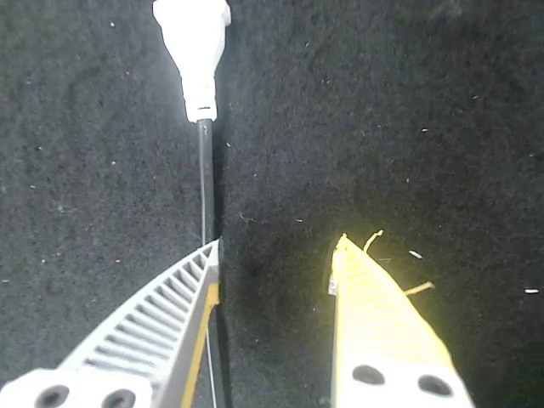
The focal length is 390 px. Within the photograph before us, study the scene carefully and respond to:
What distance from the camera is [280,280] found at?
135mm

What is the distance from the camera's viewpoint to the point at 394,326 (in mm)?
88

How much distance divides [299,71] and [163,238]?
0.076 metres

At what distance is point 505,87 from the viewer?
0.132 metres

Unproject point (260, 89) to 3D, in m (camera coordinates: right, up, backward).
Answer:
(-0.001, 0.039, -0.137)

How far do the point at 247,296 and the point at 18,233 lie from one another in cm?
8.6

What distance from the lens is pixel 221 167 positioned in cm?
13.7

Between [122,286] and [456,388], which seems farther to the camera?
[122,286]

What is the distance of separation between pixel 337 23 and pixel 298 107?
0.032 m

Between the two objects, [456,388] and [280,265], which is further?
[280,265]

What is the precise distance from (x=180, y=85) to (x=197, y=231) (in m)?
0.053

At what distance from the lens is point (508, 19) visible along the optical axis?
13.3 centimetres

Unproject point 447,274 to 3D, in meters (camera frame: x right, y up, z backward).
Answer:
(0.062, -0.025, -0.130)

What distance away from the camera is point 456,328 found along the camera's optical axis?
0.422 feet

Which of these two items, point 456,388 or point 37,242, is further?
point 37,242

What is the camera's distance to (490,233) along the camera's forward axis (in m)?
0.129

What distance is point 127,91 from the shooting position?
139mm

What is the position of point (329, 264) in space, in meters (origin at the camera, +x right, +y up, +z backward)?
(0.023, -0.023, -0.133)

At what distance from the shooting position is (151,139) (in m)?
0.138

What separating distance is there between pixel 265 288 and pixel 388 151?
0.209 ft

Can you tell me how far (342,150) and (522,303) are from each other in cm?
7.8
